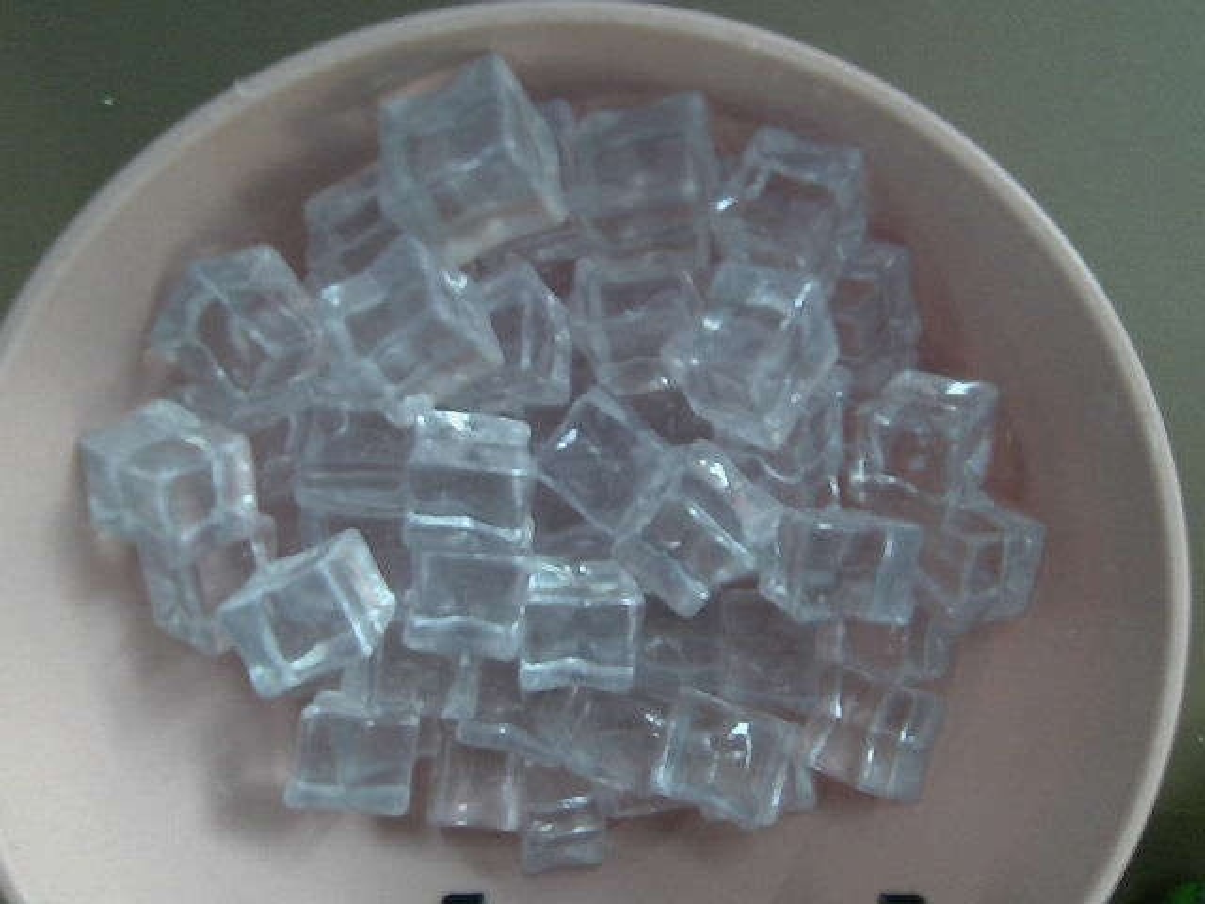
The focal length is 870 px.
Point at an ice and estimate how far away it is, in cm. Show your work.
Location: (311, 613)
Edge pixels: (283, 559), (335, 670)
Span in the image = sqrt((335 - 283)**2 + (670 - 559)**2) = 123 px
Real span ~ 2.4 cm
Distance from the camera = focal length * real span / span in the image = 870 * 2.4 / 123 = 17.0 cm
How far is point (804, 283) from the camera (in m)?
0.151
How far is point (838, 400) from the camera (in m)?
0.168
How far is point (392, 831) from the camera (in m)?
0.209
